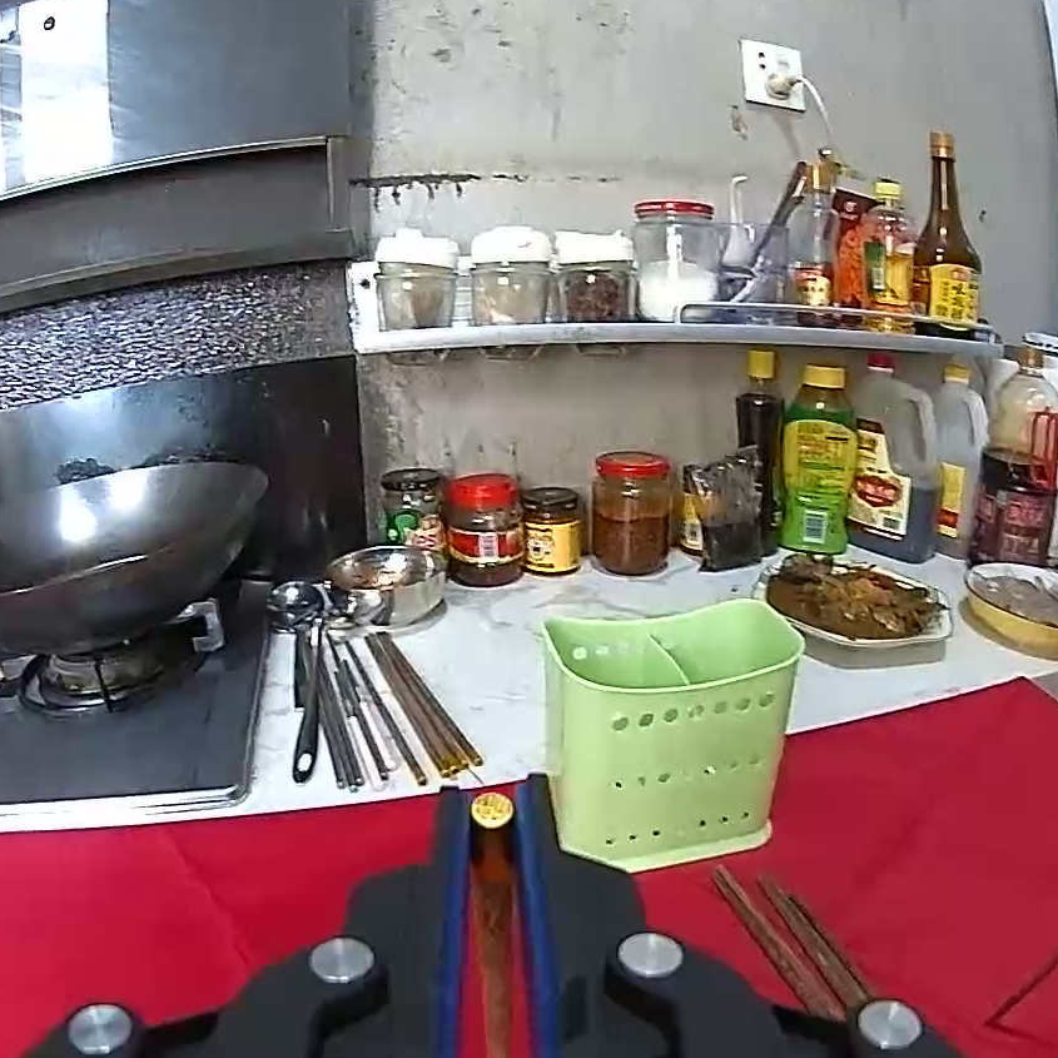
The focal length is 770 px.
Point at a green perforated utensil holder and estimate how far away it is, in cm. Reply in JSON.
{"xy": [662, 711], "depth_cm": 40.0}
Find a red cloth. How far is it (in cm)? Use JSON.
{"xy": [948, 835], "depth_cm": 43.7}
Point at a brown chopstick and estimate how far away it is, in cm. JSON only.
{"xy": [795, 972], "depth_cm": 35.5}
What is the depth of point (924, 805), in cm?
46.7
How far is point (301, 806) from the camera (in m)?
0.518
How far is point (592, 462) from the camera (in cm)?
91.5
